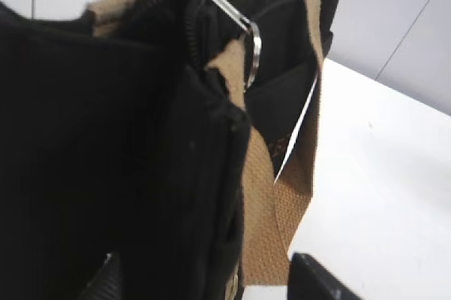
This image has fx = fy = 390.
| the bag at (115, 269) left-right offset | left by 1.0 inches |
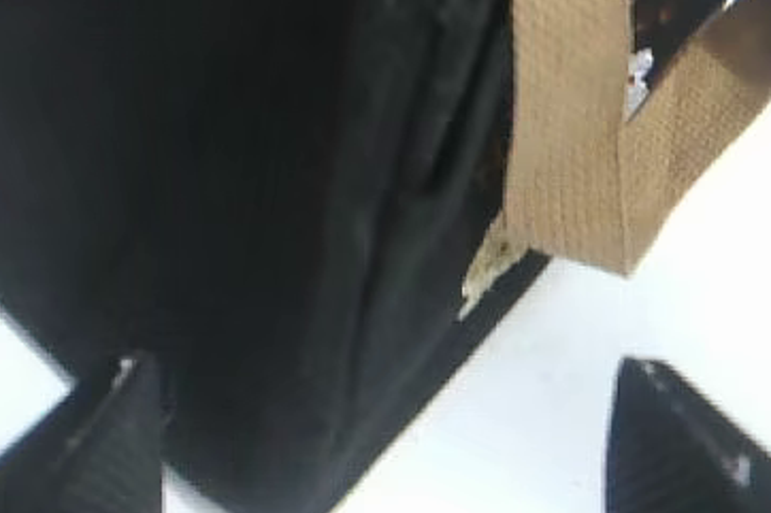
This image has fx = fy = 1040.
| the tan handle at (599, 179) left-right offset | right by 1.9 inches |
